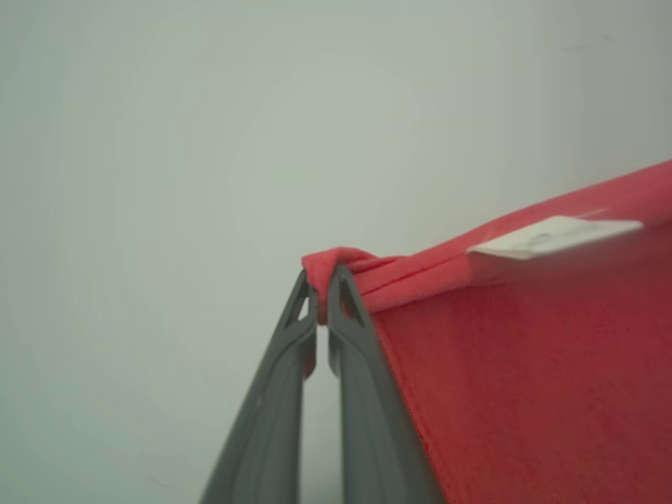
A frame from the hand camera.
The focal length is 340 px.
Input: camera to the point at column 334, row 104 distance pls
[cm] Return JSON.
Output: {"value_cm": 47}
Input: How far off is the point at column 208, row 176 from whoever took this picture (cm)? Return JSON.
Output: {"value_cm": 45}
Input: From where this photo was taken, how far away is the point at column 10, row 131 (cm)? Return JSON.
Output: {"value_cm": 41}
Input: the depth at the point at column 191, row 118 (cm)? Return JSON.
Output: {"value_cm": 43}
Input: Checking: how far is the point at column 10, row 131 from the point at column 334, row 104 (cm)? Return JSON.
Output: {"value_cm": 43}
